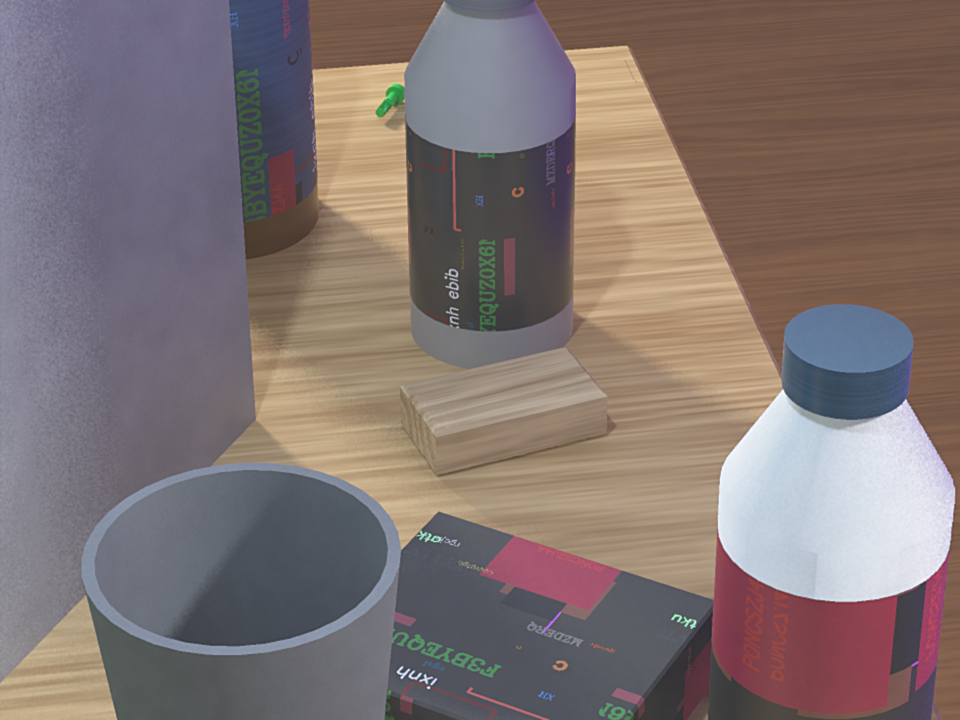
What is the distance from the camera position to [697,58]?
2462 millimetres

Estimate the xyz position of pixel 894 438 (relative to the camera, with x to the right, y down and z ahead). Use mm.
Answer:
(97, 18, 620)

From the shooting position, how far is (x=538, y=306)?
85.4cm

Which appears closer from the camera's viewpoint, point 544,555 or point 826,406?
point 826,406

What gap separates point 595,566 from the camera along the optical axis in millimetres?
726

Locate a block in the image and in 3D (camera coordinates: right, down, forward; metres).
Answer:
[503,410], at (0.007, 0.015, 0.812)

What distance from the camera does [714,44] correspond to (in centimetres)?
248.6

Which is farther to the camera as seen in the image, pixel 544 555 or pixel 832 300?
pixel 832 300

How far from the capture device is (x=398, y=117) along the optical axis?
1.012 metres

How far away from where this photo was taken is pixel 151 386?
0.771 meters

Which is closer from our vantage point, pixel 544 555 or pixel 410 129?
pixel 544 555

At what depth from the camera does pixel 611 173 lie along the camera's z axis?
97.3 centimetres

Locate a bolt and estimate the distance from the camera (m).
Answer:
(391,99), 1.013 m

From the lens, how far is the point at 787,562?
62.4 centimetres

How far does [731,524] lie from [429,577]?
0.116 metres

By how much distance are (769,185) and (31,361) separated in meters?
1.599

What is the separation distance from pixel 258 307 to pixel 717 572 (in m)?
0.286

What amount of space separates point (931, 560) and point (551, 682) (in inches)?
4.33

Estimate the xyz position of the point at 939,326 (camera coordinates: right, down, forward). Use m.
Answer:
(0.358, -0.026, 2.064)
